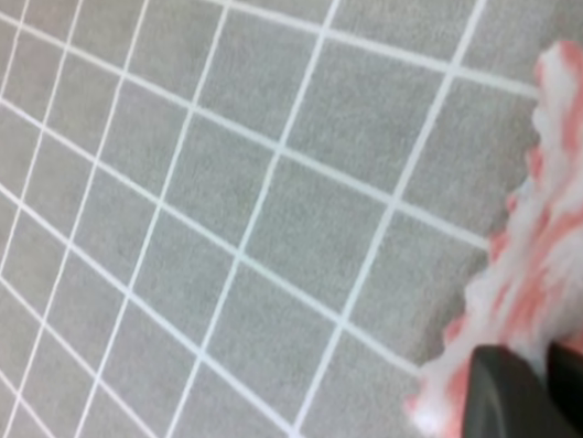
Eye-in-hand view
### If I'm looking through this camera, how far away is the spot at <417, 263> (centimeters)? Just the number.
18.5

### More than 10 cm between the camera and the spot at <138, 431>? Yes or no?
yes

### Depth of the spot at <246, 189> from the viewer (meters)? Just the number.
0.225

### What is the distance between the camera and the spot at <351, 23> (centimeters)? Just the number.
20.7

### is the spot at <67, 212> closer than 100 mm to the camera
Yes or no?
no

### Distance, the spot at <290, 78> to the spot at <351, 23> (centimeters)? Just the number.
2.6

